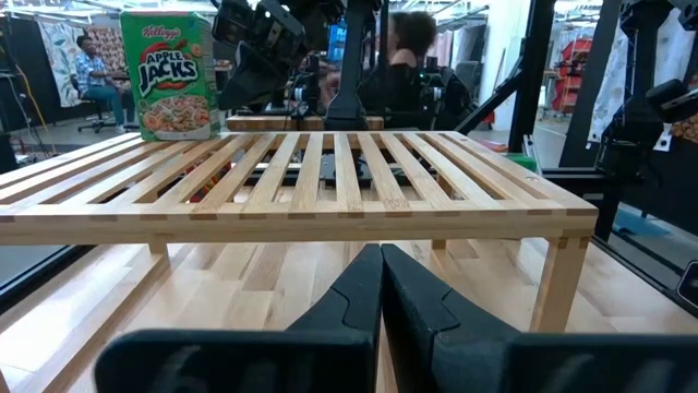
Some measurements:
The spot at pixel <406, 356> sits 0.076 meters from the camera.
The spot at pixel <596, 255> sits 0.499 meters from the camera.
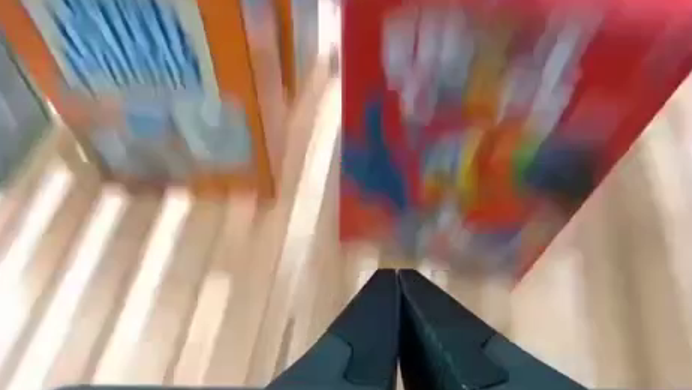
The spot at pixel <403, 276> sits 0.100 meters from the camera.
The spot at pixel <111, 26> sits 0.131 meters from the camera.
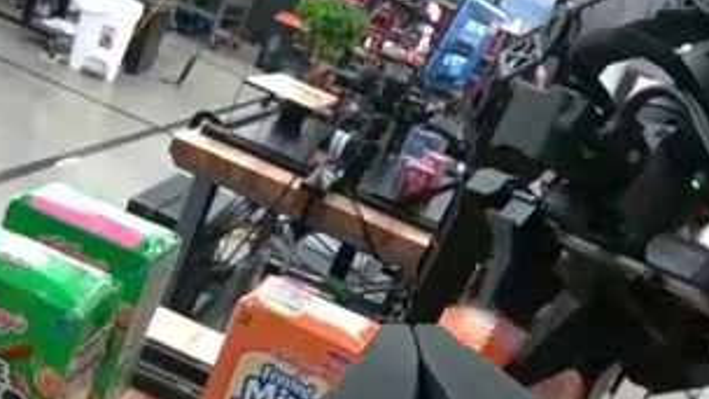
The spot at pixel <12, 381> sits 0.279 meters from the camera.
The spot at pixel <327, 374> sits 0.346 meters from the camera.
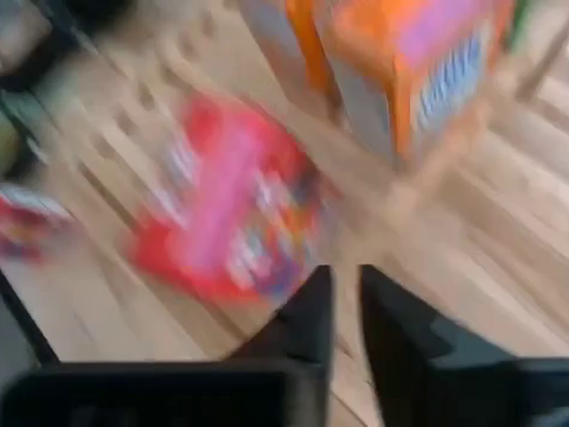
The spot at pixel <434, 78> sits 0.157 meters from the camera.
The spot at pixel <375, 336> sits 0.086 meters from the camera.
